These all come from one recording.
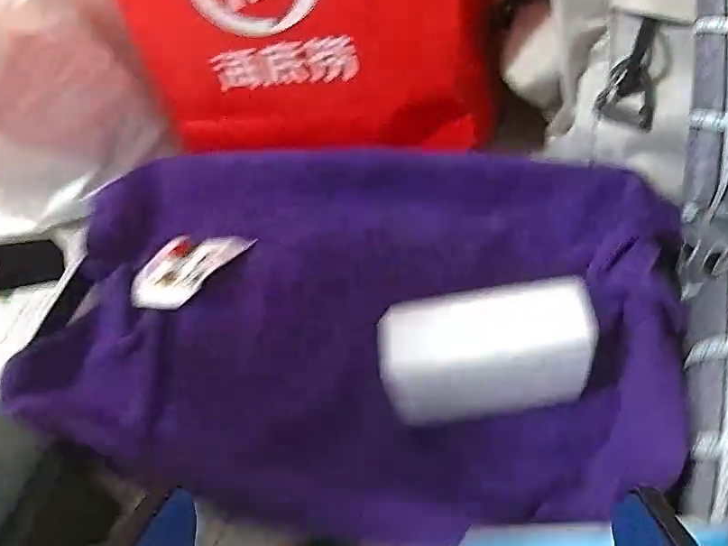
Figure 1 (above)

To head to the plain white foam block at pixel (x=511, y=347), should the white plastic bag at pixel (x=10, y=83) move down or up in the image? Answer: down
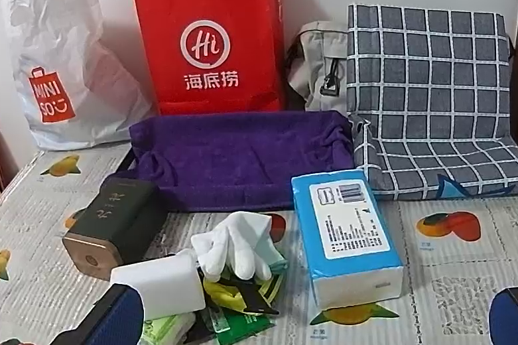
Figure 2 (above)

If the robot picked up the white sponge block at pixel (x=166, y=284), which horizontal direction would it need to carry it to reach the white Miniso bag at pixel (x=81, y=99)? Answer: left
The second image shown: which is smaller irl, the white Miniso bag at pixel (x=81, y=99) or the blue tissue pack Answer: the blue tissue pack
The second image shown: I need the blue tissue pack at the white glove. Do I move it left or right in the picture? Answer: left
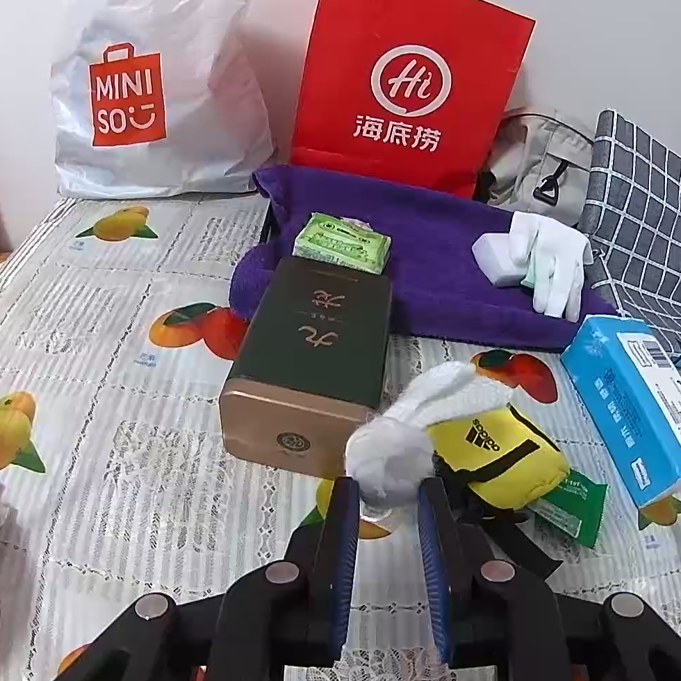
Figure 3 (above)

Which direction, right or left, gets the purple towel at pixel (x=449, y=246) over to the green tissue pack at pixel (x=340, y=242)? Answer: left
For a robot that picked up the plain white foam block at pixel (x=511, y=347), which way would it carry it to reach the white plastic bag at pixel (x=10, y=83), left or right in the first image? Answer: left
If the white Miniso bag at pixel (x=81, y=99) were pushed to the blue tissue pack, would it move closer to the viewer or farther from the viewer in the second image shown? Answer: closer
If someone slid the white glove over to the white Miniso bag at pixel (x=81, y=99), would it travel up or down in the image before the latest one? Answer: up
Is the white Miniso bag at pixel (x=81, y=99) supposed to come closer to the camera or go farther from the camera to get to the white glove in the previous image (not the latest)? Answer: closer
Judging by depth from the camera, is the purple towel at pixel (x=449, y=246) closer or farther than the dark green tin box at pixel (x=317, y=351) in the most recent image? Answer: farther
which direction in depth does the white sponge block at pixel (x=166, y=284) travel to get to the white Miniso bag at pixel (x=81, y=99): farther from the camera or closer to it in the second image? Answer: farther
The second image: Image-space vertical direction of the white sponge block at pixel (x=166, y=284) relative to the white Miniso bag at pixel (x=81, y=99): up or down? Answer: down
